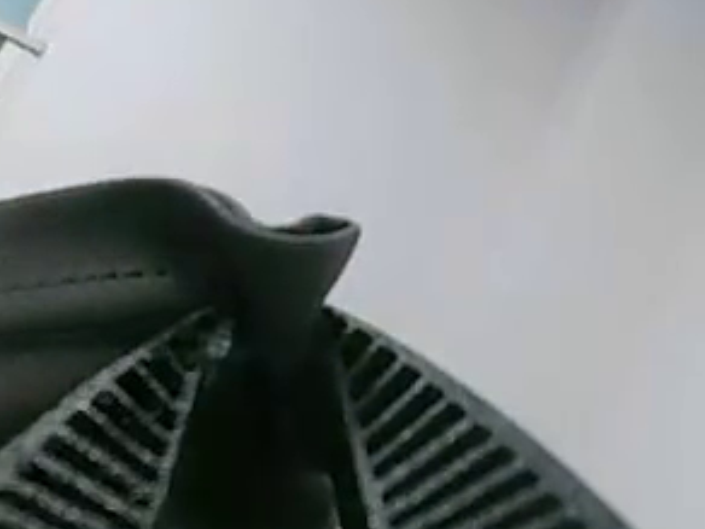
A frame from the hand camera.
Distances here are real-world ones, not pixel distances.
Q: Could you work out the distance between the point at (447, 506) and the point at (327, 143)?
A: ~1.59 meters
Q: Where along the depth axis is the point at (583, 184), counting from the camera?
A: ~1.60 meters
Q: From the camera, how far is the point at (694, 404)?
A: ~1.32 meters
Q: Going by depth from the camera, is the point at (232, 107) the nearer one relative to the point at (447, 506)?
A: no
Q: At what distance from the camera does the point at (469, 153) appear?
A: ~1.69 meters
